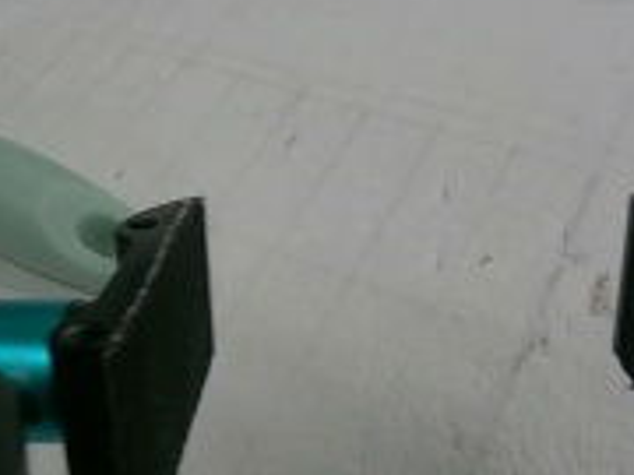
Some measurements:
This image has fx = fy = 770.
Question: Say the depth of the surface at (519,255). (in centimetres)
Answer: 16.5 centimeters

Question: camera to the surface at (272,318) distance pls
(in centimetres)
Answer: 16.5 centimeters

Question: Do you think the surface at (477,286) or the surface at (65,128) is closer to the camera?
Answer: the surface at (477,286)

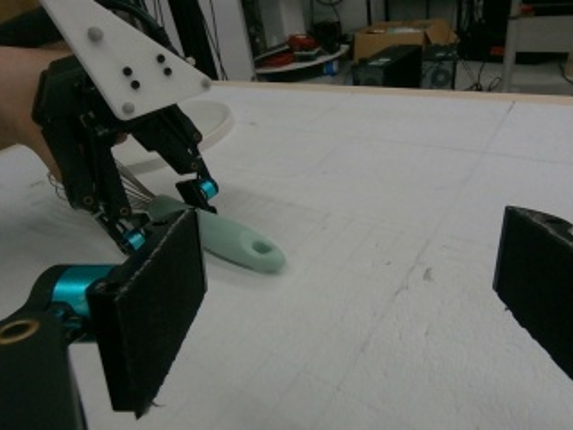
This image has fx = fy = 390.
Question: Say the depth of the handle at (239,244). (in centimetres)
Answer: 25.5 centimeters

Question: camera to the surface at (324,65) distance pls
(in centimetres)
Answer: 286.8 centimeters

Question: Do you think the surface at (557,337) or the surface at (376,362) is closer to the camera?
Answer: the surface at (557,337)

